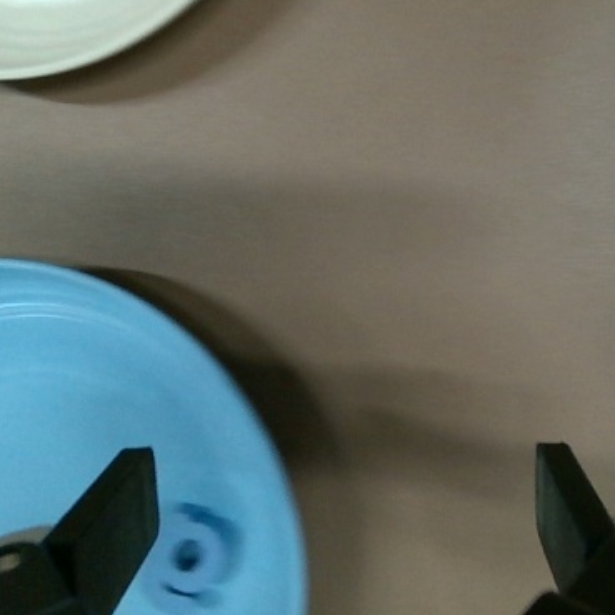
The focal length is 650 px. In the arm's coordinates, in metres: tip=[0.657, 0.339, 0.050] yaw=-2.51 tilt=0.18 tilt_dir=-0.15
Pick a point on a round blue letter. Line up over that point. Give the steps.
Round blue letter: pixel (192, 552)
Going straight down, the gripper lands at: (375, 400)
Gap right in the image ~ -0.062 m
Gap up in the image ~ -0.051 m
Image right, in the arm's axes = (cos(yaw), sin(yaw)) = (cos(-2.51), sin(-2.51)) = (-0.807, -0.590)
Image up, in the arm's axes = (-sin(yaw), cos(yaw)) = (0.590, -0.807)
Move = gap right * image right + gap up * image up = -0.062 * (-0.807, -0.590) + (-0.051) * (0.590, -0.807) = (0.020, 0.078) m
Target = tip + move = (0.657, 0.339) + (0.020, 0.078) = (0.677, 0.417) m
Length of the move = sqrt(0.020**2 + 0.078**2) = 0.081 m
Lined up to begin with (within 0.02 m)? 0.081 >= 0.02, so no
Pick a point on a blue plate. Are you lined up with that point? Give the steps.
Blue plate: pixel (22, 367)
Going straight down, the gripper lands at: (375, 400)
Gap right in the image ~ -0.123 m
Gap up in the image ~ 0.010 m
Image right, in the arm's axes = (cos(yaw), sin(yaw)) = (cos(-2.51), sin(-2.51)) = (-0.807, -0.590)
Image up, in the arm's axes = (-sin(yaw), cos(yaw)) = (0.590, -0.807)
Move = gap right * image right + gap up * image up = -0.123 * (-0.807, -0.590) + 0.010 * (0.590, -0.807) = (0.105, 0.065) m
Target = tip + move = (0.657, 0.339) + (0.105, 0.065) = (0.762, 0.404) m
Length of the move = sqrt(0.105**2 + 0.065**2) = 0.123 m
Lined up (within 0.02 m)? 0.123 >= 0.02, so no
